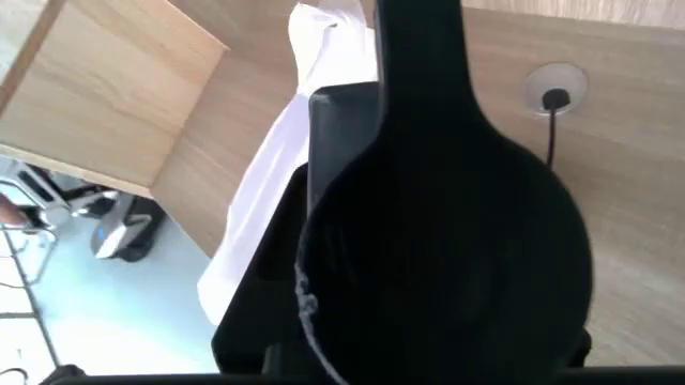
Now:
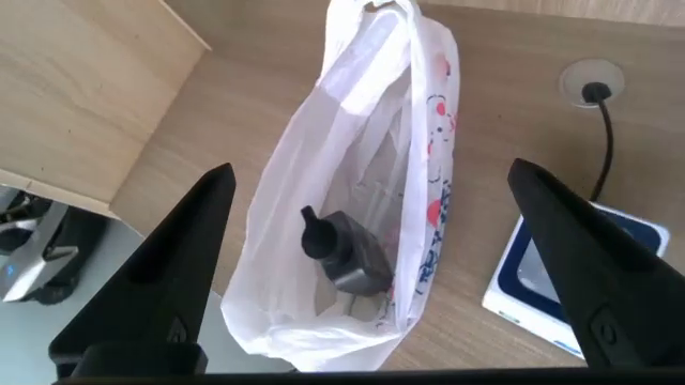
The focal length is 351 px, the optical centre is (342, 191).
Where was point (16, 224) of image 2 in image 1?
[103, 194]
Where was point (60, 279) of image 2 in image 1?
[137, 242]
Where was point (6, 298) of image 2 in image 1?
[98, 256]
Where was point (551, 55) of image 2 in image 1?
[520, 57]
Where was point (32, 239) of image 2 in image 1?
[116, 207]
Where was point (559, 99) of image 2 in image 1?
[519, 106]
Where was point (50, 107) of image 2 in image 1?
[97, 112]
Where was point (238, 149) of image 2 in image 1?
[245, 145]
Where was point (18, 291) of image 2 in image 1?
[107, 250]
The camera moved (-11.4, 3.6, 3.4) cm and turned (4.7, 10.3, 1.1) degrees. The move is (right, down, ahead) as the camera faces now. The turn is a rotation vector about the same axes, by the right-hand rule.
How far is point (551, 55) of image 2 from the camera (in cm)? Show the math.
In image 1: (520, 57)
Lens distortion: small
Corrected for the turn = (520, 57) rotated by (-4.7, -10.3, -1.1) degrees = (441, 94)
Shift in x = 441 - 551 = -110 px
Pixels from centre = 441 - 342 = 99 px
Depth = (focal length * move right - pixels from centre * move ahead) / shift = (351 * (-11.4) - 99 * 3.4) / (-110) = (-4001.4 - 336.6) / (-110) = -4338 / (-110) = 39.4 cm
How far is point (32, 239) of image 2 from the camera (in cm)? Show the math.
In image 1: (116, 207)
Lens distortion: small
Corrected for the turn = (116, 207) rotated by (-4.7, -10.3, -1.1) degrees = (12, 246)
Shift in x = 12 - 32 = -20 px
Pixels from centre = 12 - 342 = -330 px
Depth = (focal length * move right - pixels from centre * move ahead) / shift = (351 * (-11.4) - (-330) * 3.4) / (-20) = (-4001.4 - (-1122)) / (-20) = -2879.4 / (-20) = 144.0 cm
